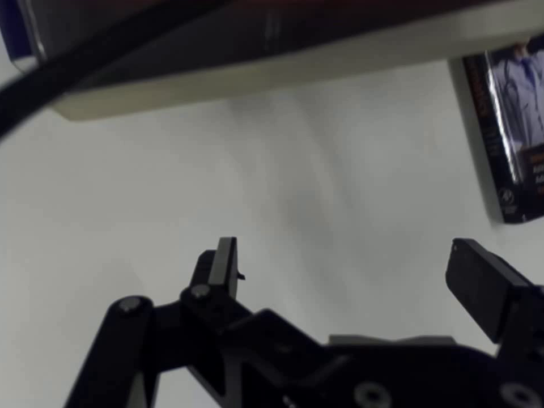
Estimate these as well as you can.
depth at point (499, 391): 7.1 cm
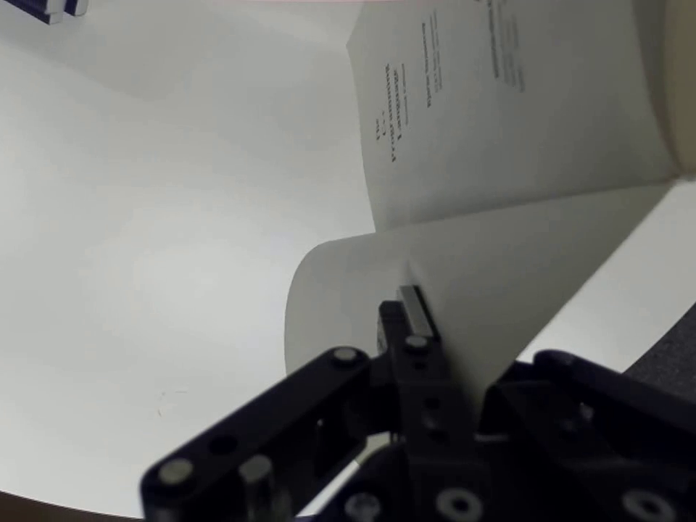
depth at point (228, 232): 46.6 cm
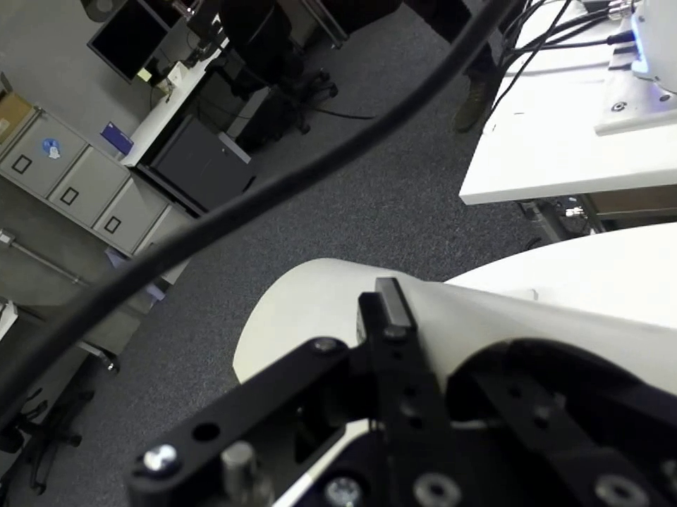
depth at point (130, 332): 328.4 cm
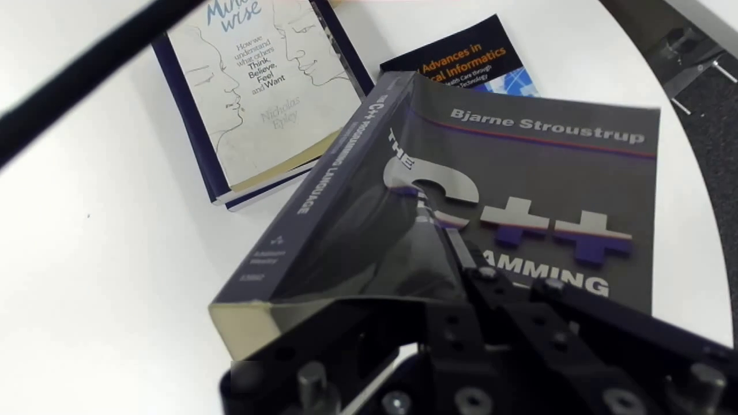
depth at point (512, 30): 48.9 cm
